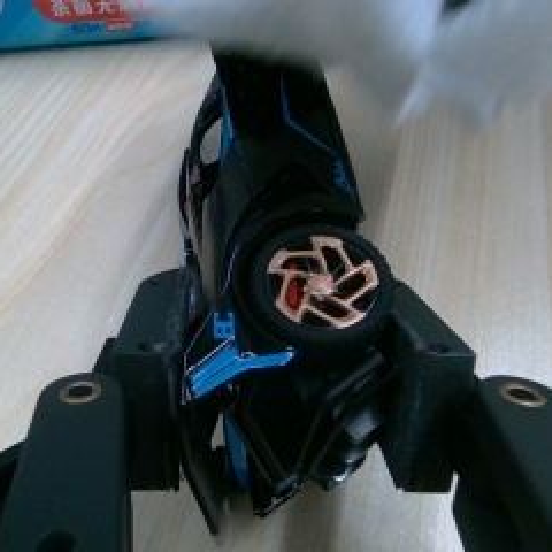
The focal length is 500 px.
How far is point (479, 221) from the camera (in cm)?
16.1
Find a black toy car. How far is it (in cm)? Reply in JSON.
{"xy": [290, 304], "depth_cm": 7.9}
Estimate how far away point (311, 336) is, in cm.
7.6
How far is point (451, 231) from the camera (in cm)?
16.0
